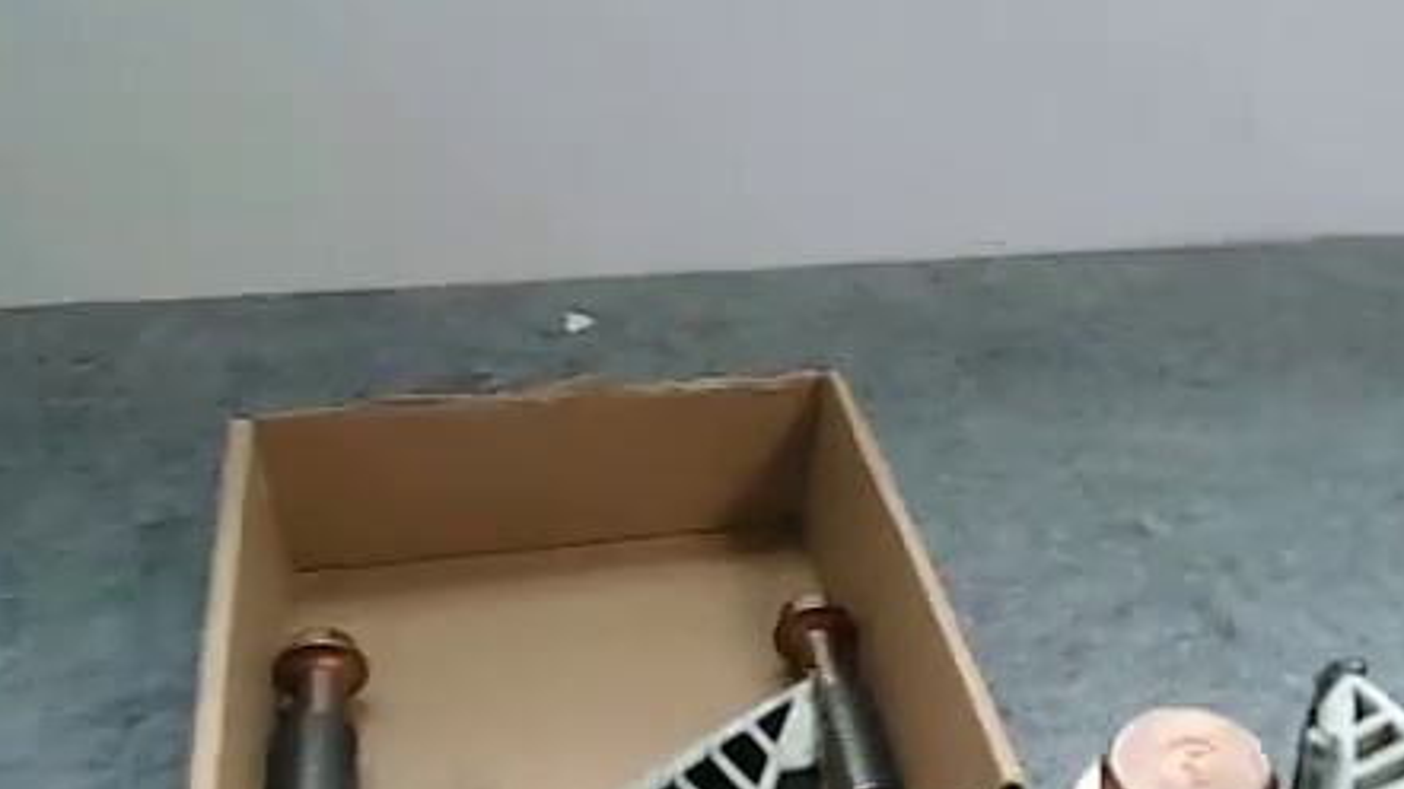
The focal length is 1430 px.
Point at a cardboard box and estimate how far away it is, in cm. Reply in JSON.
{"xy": [561, 571], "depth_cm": 38.7}
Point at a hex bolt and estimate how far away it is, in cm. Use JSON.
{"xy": [319, 672], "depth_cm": 33.1}
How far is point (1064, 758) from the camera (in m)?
0.356
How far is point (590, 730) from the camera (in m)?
0.345
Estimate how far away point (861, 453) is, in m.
0.360
